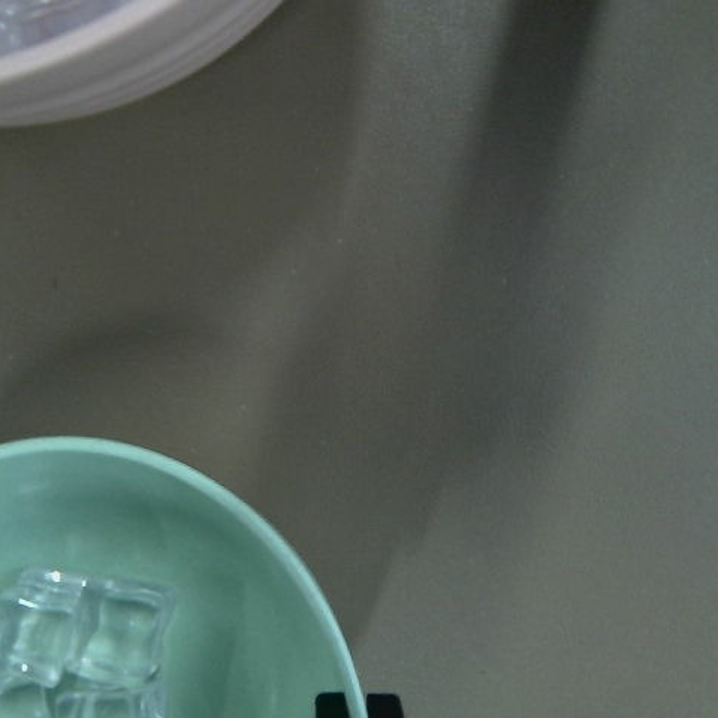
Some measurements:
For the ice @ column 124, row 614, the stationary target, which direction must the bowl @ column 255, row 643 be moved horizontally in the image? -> left
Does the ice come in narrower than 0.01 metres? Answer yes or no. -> no
